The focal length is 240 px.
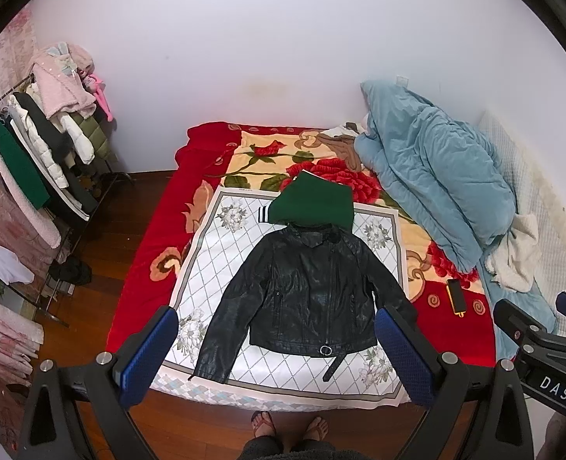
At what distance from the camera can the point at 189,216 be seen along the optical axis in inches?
34.55

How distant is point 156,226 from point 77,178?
0.954 meters

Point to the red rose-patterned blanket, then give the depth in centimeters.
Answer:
[145, 269], 72.8 centimeters

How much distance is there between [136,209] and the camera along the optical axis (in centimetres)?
145.3

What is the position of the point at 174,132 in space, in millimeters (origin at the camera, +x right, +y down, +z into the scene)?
(-700, -643, 1359)

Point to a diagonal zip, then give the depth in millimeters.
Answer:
[329, 296], 652 millimeters

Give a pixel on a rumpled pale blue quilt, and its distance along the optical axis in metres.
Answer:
(441,191), 0.754 metres

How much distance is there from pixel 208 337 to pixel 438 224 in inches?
34.22

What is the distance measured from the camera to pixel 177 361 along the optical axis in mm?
537

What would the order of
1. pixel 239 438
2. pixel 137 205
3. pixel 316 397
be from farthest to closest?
pixel 137 205, pixel 239 438, pixel 316 397

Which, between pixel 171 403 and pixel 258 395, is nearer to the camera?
pixel 258 395

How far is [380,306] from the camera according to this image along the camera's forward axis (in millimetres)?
627

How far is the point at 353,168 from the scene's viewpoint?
1.037m

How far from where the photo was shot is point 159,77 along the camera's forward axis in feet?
3.400

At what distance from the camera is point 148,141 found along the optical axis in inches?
55.71

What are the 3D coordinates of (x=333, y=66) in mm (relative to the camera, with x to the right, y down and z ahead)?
(260, -818, 978)

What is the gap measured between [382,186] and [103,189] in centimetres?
198.5

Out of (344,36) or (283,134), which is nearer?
(344,36)

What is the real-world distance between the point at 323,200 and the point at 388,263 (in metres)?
0.320

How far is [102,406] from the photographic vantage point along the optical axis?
40mm
